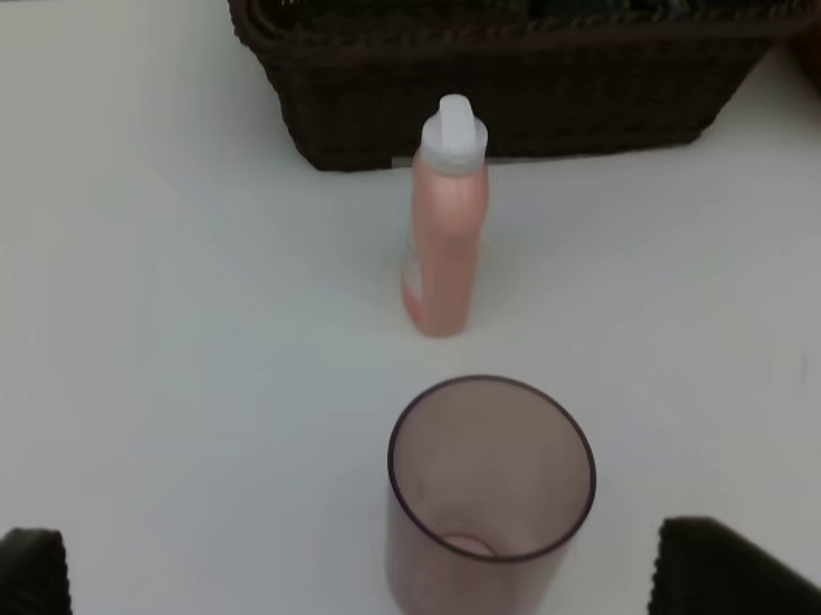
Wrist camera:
> Going by the picture from the wrist, should the gripper shift up or shift down to point at the dark basket near 361,48? Reply in plain English.
From the wrist cam's viewpoint, getting the tool on the dark basket near 361,48 means going up.
> Question for the scene: gripper goes 10cm ahead in its facing direction — is the cup near 491,473 still beyond it? True or false?
True
> If the hand keeps moving straight where it points, how far until the fingertips are level with the dark basket near 361,48 in cm? Reply in plain English.
The approach-axis offset between the TCP and the dark basket near 361,48 is 35.5cm.
> Could you estimate how far the pink bottle near 451,199 is from the fingertips of the gripper in cm? Reply in plain English.
Measured at the fingertips, my distance to the pink bottle near 451,199 is 29.3cm.
> Horizontal alignment with the dark basket near 361,48 requires moving which way, left or right? Reply in plain English.
From the hand's current position, the dark basket near 361,48 is to the right.
> The cup near 491,473 right of the gripper? True or false?
True
